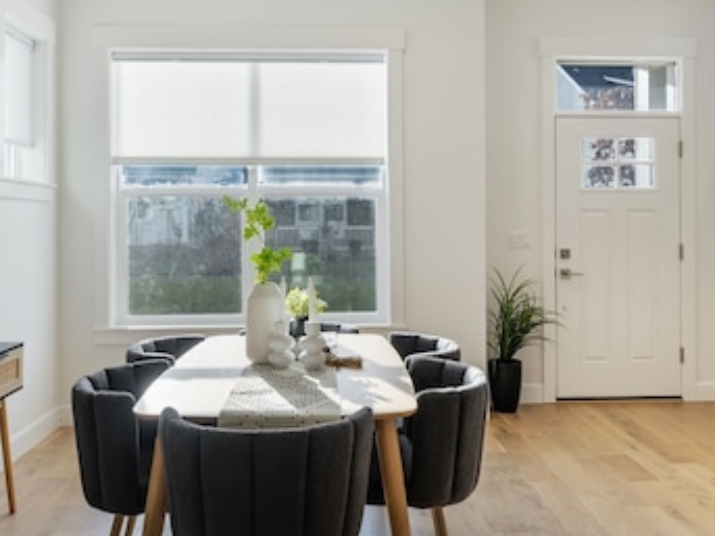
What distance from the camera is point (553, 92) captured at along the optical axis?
5.04 meters

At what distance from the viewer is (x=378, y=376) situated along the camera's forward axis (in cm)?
249

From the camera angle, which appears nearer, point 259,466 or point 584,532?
point 259,466

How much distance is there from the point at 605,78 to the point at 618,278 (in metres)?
1.46

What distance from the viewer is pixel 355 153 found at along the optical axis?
184 inches

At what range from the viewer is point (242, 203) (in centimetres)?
271

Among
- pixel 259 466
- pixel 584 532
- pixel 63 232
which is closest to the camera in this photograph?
pixel 259 466

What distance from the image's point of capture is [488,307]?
5.02 metres

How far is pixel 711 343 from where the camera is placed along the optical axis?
16.9ft

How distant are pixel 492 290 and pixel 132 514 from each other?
3296 mm

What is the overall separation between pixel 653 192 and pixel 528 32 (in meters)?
1.46

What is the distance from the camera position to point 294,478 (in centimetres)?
173

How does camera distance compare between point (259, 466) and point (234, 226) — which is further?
point (234, 226)

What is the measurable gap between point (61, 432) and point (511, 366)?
114 inches

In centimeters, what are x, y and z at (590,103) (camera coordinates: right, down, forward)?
(170, -121, 514)

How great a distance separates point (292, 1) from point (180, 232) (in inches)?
65.9

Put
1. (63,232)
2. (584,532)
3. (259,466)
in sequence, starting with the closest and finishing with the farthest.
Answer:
1. (259,466)
2. (584,532)
3. (63,232)

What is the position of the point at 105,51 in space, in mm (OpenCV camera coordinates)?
(-1622, -1397, 4513)

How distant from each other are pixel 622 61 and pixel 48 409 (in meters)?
4.56

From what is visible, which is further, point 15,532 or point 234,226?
point 234,226

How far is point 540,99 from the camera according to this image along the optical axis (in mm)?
5039

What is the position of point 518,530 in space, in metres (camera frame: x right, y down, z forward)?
(0.67, 1.08, 3.02)

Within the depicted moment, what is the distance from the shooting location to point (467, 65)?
4581mm
